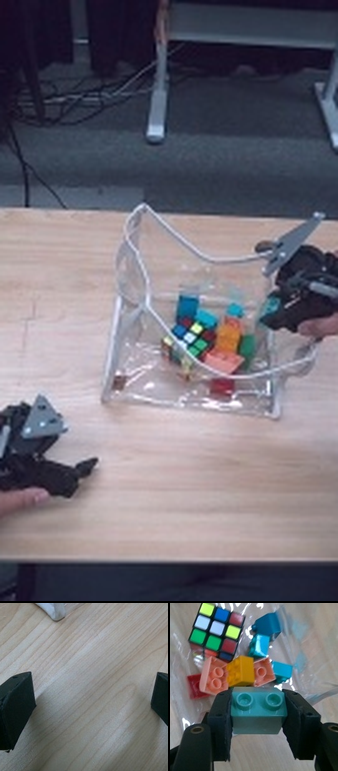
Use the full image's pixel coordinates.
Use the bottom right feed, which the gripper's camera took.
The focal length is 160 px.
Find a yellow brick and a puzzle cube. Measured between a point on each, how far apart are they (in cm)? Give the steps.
Yellow brick: at (240, 671), depth ≈ 18.4 cm
Puzzle cube: at (215, 631), depth ≈ 18.7 cm
Offset in the image plane ≈ 5.6 cm
Depth offset = 18.7 − 18.4 = 0.3 cm
Distance = √(offset in the image plane² + depth offset²) = √(5.6² + 0.3²) = 5.6 cm
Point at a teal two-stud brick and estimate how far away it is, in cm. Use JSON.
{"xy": [257, 709], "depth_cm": 9.0}
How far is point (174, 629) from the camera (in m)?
0.23
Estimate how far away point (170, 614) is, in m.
0.24
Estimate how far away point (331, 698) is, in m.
0.27
